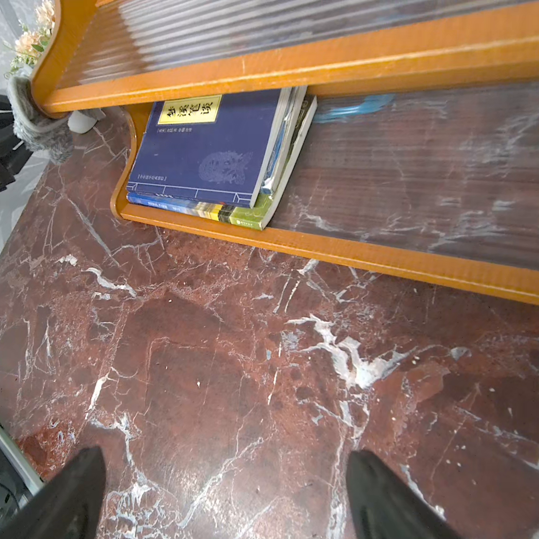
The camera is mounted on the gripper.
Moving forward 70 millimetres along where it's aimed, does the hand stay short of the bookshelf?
yep

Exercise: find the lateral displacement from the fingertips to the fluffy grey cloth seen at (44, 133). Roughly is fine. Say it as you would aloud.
one hundred ninety-five millimetres left

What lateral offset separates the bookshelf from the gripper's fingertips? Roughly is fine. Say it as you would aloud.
one hundred seven millimetres right

